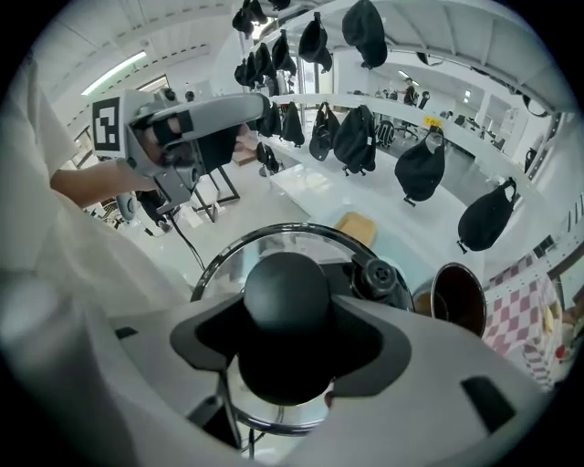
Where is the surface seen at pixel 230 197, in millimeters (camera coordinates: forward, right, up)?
(1652, -759, 409)

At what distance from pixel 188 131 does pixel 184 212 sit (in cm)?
212.4

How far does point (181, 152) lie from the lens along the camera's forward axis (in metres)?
0.12

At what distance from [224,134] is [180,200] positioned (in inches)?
3.94

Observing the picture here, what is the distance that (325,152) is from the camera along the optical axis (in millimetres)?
646

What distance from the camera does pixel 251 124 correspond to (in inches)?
39.65

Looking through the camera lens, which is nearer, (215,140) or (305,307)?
(305,307)

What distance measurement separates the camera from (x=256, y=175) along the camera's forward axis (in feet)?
6.54

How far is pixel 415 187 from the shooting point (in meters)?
0.34

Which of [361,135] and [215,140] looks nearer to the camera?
[215,140]

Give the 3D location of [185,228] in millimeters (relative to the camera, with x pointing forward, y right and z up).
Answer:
(1506, -1324, 12)

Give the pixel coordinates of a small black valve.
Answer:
[379,276]

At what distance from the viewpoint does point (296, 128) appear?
0.70 m

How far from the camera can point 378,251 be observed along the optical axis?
39.8 centimetres

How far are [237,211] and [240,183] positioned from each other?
0.57 m

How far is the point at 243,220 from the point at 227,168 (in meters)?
1.42

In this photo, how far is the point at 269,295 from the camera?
91 millimetres

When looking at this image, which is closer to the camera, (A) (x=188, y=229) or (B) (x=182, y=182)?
(B) (x=182, y=182)
